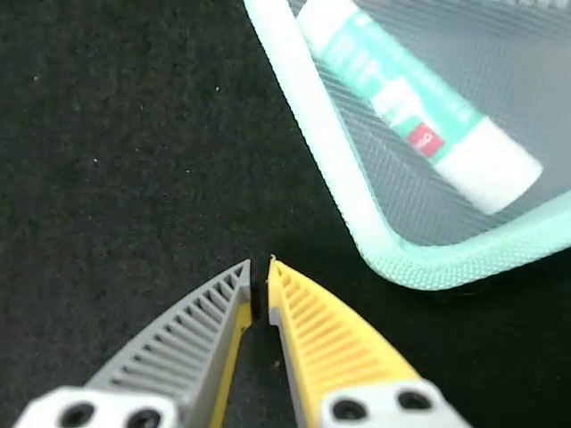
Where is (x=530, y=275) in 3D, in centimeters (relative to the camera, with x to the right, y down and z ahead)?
(8.8, 2.2, 14.5)

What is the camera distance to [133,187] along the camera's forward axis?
0.580 feet

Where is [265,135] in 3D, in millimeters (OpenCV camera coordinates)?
(-8, -32, 167)

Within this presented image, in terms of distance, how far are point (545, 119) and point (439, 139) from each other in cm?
3.8

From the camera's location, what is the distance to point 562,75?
5.75 inches

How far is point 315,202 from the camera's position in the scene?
0.529 feet

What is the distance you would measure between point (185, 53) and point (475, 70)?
4.70 inches

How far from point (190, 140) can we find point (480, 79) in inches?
4.62

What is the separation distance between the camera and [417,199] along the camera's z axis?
0.509 feet

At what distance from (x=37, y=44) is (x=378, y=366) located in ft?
0.681

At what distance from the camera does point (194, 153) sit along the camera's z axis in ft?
0.566

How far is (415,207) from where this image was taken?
0.155m

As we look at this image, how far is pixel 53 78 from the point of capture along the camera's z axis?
18.9 cm

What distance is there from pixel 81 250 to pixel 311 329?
0.124 meters

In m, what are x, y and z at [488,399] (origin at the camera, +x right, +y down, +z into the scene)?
(0.073, 0.067, 0.146)

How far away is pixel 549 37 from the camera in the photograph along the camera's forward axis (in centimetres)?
14.8

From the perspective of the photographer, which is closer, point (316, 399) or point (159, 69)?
point (316, 399)

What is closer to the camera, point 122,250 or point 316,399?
point 316,399

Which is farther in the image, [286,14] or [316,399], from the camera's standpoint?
[286,14]

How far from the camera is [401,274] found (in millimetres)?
140

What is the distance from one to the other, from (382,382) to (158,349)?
0.168 feet

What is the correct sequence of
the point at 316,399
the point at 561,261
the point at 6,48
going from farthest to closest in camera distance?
1. the point at 6,48
2. the point at 561,261
3. the point at 316,399

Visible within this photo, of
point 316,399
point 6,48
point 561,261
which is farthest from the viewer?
point 6,48
